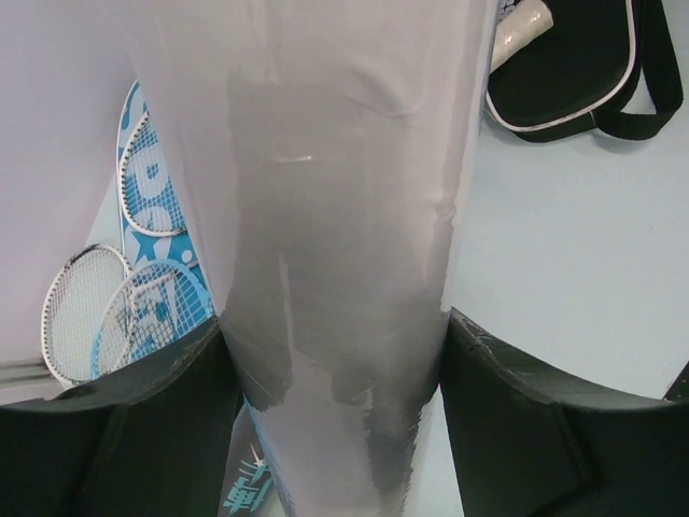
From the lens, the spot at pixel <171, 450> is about 8.0 cm away.
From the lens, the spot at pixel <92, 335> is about 60.6 cm away.
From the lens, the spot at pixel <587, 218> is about 31.4 cm away.
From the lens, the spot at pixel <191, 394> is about 9.0 cm away.
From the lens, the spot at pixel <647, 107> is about 29.8 cm away.
